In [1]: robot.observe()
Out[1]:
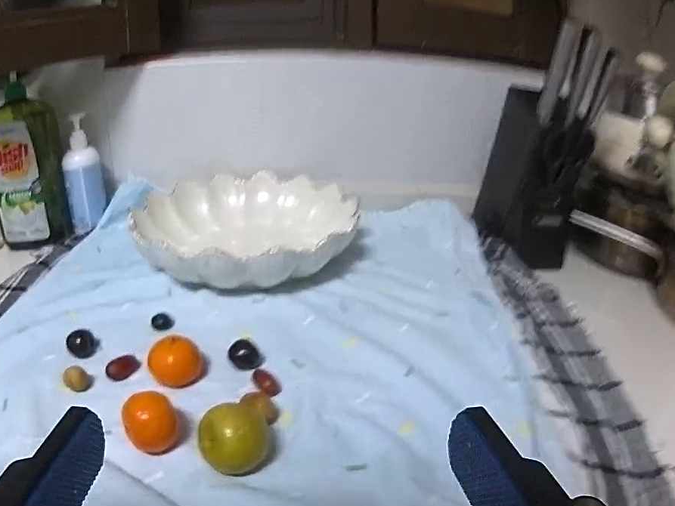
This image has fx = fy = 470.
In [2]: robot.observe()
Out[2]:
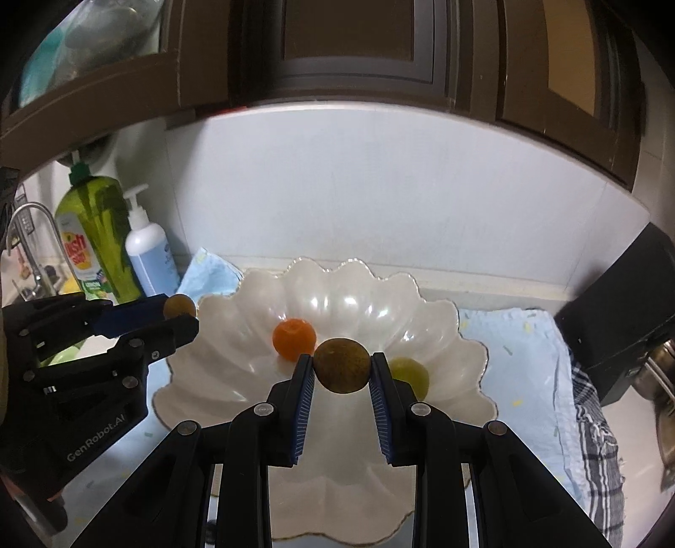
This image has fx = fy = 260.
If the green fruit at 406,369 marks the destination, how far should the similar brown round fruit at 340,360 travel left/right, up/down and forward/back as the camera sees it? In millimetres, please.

55 to the right, 38 down, 102 forward

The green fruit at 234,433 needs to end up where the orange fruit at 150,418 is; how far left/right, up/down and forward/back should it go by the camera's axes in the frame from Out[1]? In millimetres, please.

59 to the left, 2 up, 16 forward

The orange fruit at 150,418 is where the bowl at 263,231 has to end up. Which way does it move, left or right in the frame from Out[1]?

left

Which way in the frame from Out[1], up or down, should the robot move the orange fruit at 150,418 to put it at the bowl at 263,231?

up

